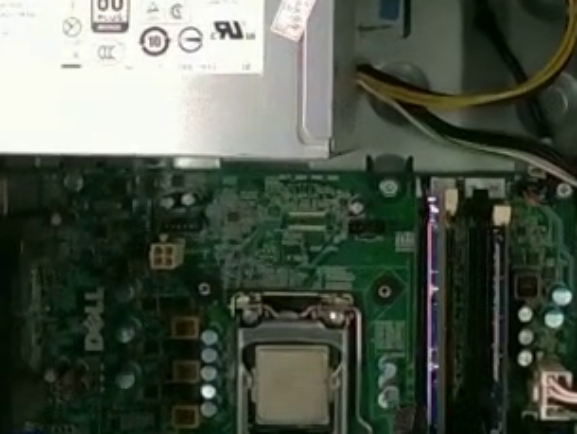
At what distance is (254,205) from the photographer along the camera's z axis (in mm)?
318

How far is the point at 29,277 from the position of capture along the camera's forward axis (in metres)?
0.33

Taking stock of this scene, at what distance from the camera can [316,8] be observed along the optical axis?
0.17m

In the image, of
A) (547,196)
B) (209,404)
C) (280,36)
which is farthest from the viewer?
(209,404)

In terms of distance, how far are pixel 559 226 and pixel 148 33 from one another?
0.20m

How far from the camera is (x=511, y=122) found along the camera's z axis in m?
0.31

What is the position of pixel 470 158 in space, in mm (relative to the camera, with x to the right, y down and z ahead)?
(76, -25, 309)

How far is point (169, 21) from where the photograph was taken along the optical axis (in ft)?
0.57

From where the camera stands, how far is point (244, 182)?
0.32 meters

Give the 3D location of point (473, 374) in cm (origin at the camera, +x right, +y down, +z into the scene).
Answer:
(7.4, 6.3, 30.1)

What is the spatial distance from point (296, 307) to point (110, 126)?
15.9cm

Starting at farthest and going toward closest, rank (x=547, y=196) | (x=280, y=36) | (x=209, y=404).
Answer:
1. (x=209, y=404)
2. (x=547, y=196)
3. (x=280, y=36)

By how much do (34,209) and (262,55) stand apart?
18.4 cm

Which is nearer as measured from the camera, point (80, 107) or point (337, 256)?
point (80, 107)

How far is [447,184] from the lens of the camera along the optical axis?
30.5 cm

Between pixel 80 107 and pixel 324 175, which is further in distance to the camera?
pixel 324 175

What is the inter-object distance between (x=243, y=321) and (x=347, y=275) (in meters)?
0.05

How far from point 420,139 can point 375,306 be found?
2.85 inches

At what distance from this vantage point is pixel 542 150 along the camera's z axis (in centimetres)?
29.6

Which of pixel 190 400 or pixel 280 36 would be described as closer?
pixel 280 36

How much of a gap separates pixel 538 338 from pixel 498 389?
26 mm

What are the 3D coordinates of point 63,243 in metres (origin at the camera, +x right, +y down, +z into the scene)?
(-0.093, 0.010, 0.330)

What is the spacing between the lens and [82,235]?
32.9 cm
